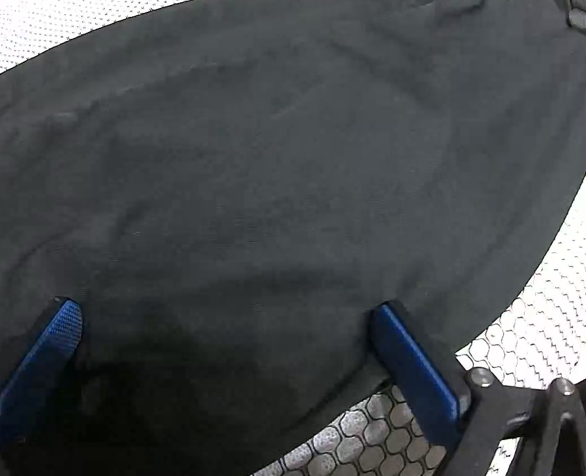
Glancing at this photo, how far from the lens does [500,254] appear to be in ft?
0.505

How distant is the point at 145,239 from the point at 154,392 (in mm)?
60

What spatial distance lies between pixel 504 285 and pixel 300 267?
0.343ft

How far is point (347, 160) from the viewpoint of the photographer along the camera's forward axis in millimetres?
160

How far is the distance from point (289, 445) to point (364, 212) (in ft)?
0.326

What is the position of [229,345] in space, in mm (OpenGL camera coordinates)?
(-21, -39, -119)

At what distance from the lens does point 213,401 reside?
11.3 centimetres

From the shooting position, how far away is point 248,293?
12.8cm

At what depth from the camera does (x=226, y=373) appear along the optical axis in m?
0.116

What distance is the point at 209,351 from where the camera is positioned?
0.118 metres

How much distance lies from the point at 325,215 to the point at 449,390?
8.9cm

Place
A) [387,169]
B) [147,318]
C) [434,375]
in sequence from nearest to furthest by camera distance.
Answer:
[434,375] < [147,318] < [387,169]

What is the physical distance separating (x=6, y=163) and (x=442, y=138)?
0.230m

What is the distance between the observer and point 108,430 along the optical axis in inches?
4.04

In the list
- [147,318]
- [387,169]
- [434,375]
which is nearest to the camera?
[434,375]

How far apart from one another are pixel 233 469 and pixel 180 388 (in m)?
0.037

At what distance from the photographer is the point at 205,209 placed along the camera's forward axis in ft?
0.457

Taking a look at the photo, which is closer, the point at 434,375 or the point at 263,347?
the point at 434,375

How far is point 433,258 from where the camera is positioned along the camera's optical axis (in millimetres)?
147

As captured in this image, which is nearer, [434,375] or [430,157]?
[434,375]

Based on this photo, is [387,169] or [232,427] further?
[387,169]

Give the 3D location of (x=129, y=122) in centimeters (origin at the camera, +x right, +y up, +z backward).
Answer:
(-7.7, 5.5, -14.8)

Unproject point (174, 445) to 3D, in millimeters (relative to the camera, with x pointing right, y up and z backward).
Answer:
(-39, -77, -105)
